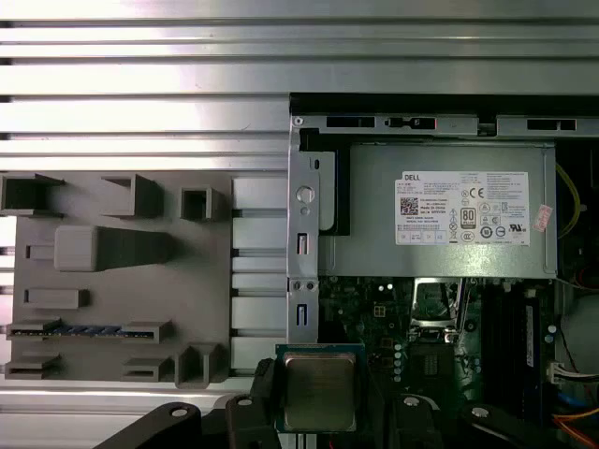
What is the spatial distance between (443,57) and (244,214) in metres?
0.260

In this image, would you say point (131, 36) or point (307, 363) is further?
point (131, 36)

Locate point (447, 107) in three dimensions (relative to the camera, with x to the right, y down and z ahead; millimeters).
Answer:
(82, -68, 204)

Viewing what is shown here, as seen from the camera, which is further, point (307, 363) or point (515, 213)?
point (515, 213)

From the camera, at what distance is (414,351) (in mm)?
346

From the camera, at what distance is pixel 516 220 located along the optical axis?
0.694ft

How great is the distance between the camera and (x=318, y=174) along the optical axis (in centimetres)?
20.1

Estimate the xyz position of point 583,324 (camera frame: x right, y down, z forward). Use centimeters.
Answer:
(27.7, 9.3, 35.7)

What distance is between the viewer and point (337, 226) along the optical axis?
20.3 cm

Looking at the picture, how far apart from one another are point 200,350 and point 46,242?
188 mm

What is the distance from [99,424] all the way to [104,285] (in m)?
0.138

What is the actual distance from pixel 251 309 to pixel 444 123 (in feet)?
0.820

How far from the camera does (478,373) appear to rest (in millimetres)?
344

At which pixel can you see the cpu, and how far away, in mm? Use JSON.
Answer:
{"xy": [318, 391], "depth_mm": 150}

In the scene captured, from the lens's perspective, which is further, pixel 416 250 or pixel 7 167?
pixel 7 167

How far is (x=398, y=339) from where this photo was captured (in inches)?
13.66

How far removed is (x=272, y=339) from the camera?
0.366m

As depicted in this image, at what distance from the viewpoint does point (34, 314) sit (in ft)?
1.197
